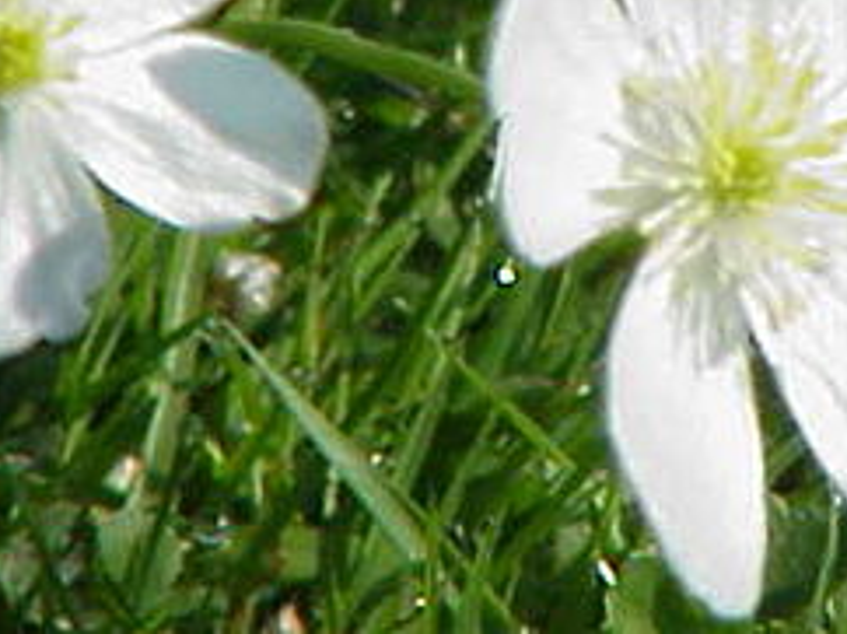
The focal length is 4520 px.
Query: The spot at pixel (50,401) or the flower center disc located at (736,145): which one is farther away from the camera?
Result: spot at pixel (50,401)
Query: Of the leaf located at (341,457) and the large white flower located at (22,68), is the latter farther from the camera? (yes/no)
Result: No.
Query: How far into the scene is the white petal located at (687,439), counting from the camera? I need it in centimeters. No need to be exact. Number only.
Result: 13
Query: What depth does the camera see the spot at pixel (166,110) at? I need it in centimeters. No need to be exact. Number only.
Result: 13
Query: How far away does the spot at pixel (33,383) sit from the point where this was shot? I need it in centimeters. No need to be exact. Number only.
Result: 18
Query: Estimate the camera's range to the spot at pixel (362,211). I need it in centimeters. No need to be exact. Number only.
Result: 18
